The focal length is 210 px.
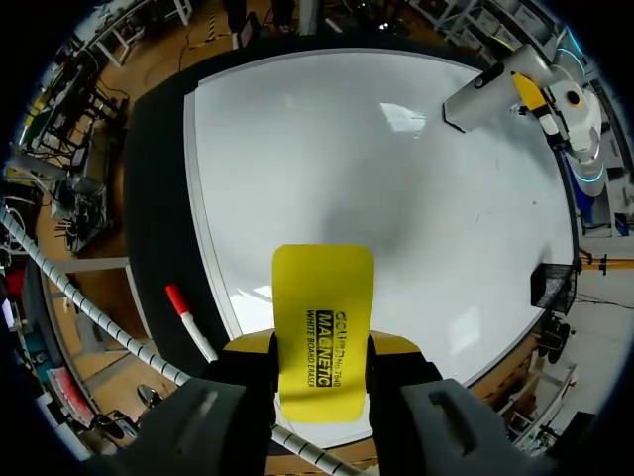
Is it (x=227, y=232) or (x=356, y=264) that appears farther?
(x=227, y=232)

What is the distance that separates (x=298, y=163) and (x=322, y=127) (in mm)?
55

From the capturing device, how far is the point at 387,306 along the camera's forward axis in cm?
21.7

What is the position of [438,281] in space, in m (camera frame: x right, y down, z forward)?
(0.141, 0.046, 0.223)

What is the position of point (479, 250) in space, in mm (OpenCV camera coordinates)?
(220, 10, 231)

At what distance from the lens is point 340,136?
0.218m

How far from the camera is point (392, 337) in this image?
9.2 centimetres

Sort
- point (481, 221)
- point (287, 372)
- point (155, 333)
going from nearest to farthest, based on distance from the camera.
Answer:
point (287, 372)
point (155, 333)
point (481, 221)

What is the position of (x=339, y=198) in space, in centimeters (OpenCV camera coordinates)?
(1.8, -4.6, 21.5)

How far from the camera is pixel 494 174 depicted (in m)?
0.238

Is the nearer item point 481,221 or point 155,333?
point 155,333

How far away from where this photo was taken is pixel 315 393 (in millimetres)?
86

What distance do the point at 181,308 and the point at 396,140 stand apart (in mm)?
327

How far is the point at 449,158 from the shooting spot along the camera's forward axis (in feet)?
0.755

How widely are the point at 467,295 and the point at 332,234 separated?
20.2cm

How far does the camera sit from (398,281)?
0.219 meters

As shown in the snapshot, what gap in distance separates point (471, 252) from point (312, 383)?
10.07 inches

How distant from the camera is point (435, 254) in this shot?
0.733ft

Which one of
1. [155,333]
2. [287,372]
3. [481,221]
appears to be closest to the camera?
[287,372]

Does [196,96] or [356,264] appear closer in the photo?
[356,264]

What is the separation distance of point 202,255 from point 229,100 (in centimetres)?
20.1

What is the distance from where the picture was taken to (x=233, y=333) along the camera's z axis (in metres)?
0.202

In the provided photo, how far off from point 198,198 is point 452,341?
370 millimetres
